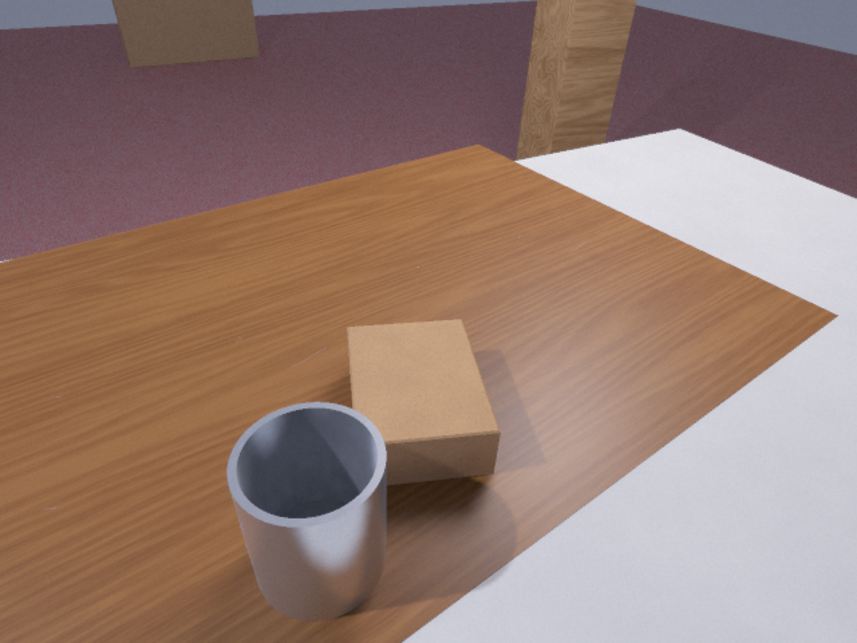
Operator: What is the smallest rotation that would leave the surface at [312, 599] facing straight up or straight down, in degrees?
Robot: 89 degrees
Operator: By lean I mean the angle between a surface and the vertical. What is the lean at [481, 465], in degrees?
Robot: 0 degrees
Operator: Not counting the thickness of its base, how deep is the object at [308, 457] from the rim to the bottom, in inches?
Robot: 2 inches
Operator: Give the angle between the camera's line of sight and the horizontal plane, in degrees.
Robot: 37 degrees
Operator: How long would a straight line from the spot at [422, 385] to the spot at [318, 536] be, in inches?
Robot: 4 inches
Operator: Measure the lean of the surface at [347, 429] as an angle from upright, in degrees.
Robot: 0 degrees
